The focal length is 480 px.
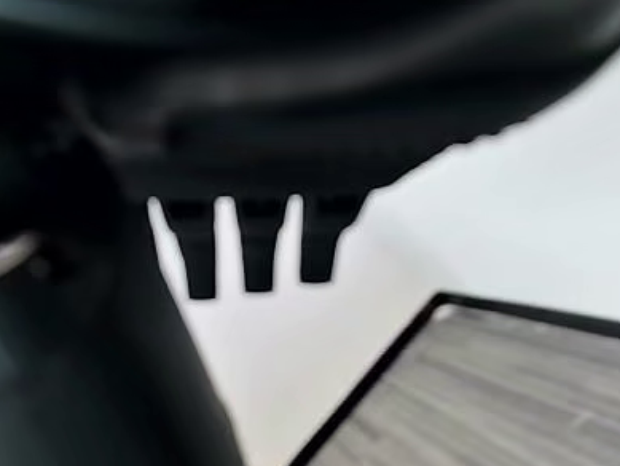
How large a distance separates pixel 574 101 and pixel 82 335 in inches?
27.00

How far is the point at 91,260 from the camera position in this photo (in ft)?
0.175

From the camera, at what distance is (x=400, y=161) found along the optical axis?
7.4cm

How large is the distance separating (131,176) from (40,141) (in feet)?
0.045

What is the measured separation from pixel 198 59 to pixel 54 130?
0.019 metres

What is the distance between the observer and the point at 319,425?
1156 mm

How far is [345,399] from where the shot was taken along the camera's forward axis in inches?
45.56

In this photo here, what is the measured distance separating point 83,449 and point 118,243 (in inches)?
0.97

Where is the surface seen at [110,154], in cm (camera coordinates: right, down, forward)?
(-2.5, -1.0, 6.0)

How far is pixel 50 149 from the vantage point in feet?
0.176

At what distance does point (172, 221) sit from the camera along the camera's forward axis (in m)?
0.116

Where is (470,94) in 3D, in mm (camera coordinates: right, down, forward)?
(18, -16, 61)

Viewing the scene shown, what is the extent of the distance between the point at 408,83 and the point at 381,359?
115.6cm

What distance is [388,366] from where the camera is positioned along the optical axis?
1161mm

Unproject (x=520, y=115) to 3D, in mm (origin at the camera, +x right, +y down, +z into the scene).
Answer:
(26, -14, 66)

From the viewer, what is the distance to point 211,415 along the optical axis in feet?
0.209

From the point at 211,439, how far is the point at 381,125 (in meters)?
0.047

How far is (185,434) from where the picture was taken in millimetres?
58
